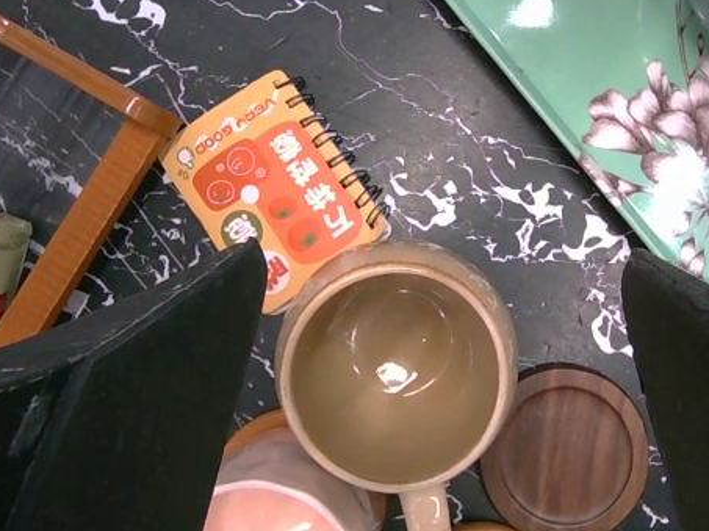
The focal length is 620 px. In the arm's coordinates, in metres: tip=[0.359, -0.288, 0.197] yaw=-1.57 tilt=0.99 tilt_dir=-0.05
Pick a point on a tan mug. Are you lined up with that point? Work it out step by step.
Tan mug: at (398, 367)
Going straight down, the gripper lands at: (428, 261)
Gap right in the image ≈ -0.012 m
Gap up in the image ≈ -0.053 m
Image right, in the arm's axes = (cos(yaw), sin(yaw)) = (cos(-1.57), sin(-1.57)) = (0.001, -1.000)
Image up, in the arm's axes = (-sin(yaw), cos(yaw)) = (1.000, 0.001)
Move = gap right · image right + gap up · image up = -0.012 · (0.001, -1.000) + (-0.053) · (1.000, 0.001) = (-0.053, 0.012) m
New position = tip + move = (0.359, -0.288) + (-0.053, 0.012) = (0.306, -0.276) m
Distance to move = √((-0.053)² + 0.012²) = 0.054 m
Lined up (within 0.02 m)? 0.054 ≥ 0.02, so no
